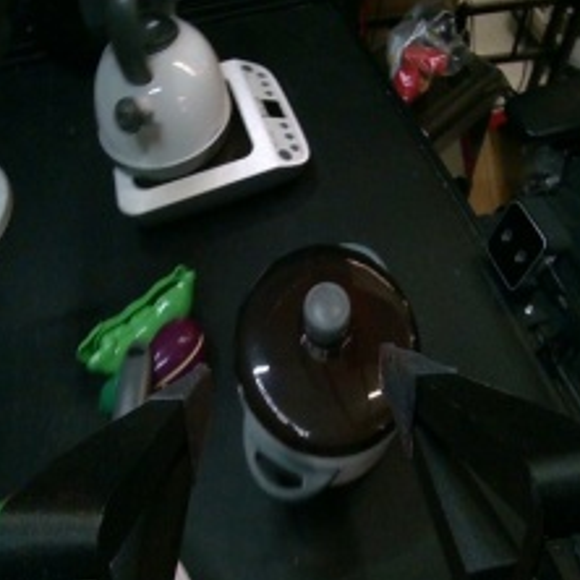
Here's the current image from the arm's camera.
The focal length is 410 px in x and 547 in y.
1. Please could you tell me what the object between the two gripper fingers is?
A pot with a lid.
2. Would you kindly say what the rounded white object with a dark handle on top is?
It is a kettle.
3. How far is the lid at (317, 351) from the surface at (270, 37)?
448 mm
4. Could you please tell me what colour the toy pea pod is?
The toy pea pod is bright green.
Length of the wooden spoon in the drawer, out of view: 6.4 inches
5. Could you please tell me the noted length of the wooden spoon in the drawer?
6.4 inches
